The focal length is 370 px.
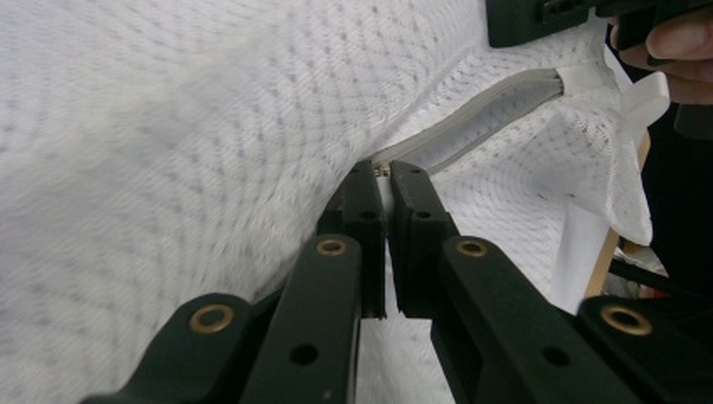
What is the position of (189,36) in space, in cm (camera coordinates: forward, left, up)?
(11.8, 5.4, 5.4)

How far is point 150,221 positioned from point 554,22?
0.554 feet

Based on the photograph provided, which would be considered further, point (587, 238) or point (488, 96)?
point (587, 238)

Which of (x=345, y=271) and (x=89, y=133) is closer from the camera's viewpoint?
(x=345, y=271)

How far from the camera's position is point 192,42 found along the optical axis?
117 mm

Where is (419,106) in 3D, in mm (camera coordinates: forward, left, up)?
(150, -26, 39)

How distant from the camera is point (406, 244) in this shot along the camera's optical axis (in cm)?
8.4

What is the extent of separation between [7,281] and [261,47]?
0.096 m

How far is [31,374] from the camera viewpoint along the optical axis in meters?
0.076

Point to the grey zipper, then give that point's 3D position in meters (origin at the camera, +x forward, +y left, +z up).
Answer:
[488,118], at (0.160, -0.058, 0.037)

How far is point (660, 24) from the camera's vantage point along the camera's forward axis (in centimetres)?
14.9

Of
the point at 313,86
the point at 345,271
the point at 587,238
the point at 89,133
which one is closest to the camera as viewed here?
the point at 345,271

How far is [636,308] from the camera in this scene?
62 mm

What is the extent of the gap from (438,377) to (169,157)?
0.344 ft

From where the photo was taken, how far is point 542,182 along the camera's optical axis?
172 millimetres

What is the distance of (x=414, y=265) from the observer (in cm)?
8.4

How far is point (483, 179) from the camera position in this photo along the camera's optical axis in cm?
15.2

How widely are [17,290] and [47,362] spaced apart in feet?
0.056
